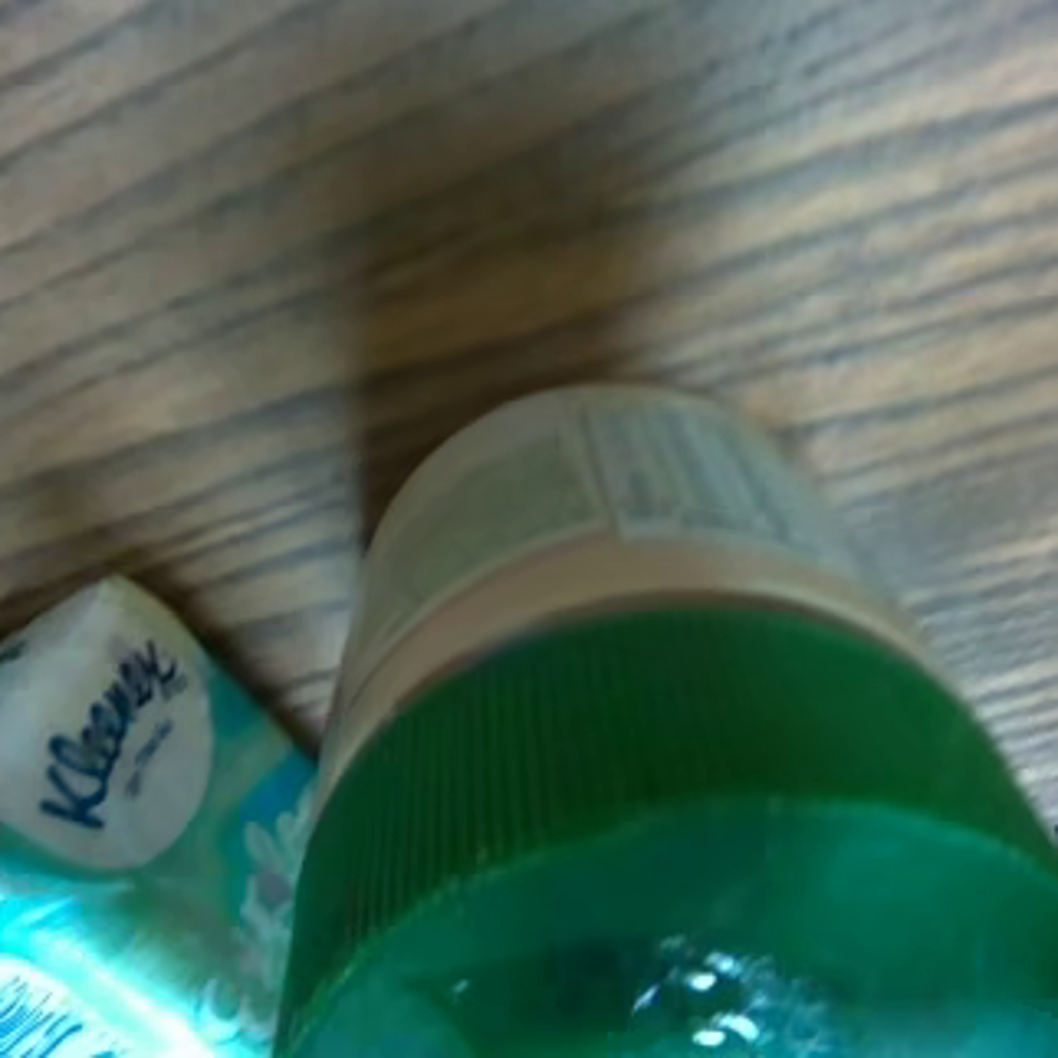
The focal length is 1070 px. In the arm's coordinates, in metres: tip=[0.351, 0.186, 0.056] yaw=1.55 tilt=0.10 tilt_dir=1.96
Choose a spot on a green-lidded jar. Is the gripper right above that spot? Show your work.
Green-lidded jar: pixel (681, 846)
Going straight down, the gripper lands at: (509, 541)
Gap right in the image ~ 0.007 m
Gap up in the image ~ 0.022 m (measured parallel to the ground, though from here the point appears below the landing spot)
Image right, in the arm's axes = (cos(yaw), sin(yaw)) = (cos(1.55), sin(1.55)) = (0.021, 1.000)
Image up, in the arm's axes = (-sin(yaw), cos(yaw)) = (-1.000, 0.021)
Move = gap right * image right + gap up * image up = 0.007 * (0.021, 1.000) + 0.022 * (-1.000, 0.021) = (-0.022, 0.007) m
New position = tip + move = (0.351, 0.186) + (-0.022, 0.007) = (0.329, 0.193) m
Length of the move = sqrt((-0.022)**2 + 0.007**2) = 0.023 m
Lined up (within 0.02 m)? 0.023 >= 0.02, so no
